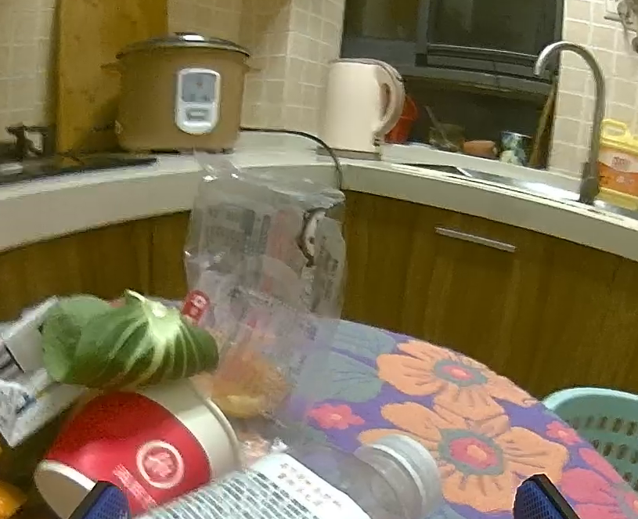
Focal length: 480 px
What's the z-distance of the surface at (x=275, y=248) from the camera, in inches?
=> 9.2 in
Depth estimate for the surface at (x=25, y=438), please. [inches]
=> 6.3 in
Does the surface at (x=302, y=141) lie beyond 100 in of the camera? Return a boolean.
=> False
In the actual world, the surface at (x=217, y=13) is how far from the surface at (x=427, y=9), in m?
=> 0.630 m
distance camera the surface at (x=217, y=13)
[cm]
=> 126.2 cm
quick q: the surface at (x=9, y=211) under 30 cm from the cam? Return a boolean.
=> False
